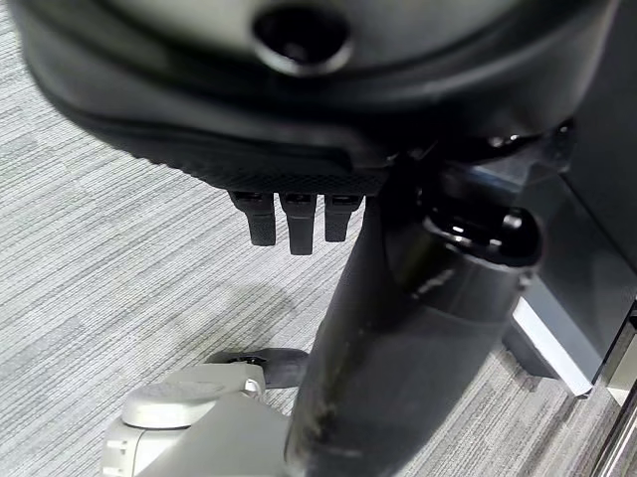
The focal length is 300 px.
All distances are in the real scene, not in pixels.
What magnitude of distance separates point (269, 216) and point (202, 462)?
123mm

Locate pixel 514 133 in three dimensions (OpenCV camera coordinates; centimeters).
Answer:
(3.3, -2.1, 5.6)

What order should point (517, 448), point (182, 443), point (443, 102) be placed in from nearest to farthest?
1. point (443, 102)
2. point (182, 443)
3. point (517, 448)

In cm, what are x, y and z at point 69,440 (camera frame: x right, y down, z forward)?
(-39.5, 28.5, 44.7)

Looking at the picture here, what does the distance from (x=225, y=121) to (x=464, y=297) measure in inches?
2.22

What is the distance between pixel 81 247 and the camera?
49.9 cm

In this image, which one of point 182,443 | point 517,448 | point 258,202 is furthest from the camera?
point 517,448

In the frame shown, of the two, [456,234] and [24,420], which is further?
[24,420]

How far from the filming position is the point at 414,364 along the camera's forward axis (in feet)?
0.229

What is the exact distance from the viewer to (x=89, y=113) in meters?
0.053

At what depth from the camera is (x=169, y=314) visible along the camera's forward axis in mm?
521

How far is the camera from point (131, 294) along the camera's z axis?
0.510 metres

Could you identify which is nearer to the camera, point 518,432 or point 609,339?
point 609,339

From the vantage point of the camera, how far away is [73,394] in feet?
1.510

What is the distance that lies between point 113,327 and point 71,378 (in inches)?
3.52

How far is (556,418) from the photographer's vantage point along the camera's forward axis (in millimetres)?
713

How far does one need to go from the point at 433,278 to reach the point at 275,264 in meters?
0.548

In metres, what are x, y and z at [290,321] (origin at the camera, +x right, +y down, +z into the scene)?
(-0.084, 0.137, 0.582)

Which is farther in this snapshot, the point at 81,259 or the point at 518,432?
the point at 518,432

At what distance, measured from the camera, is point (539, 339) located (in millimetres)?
551

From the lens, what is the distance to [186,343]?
521mm

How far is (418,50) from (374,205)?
1.36 inches

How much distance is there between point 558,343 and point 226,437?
616 millimetres
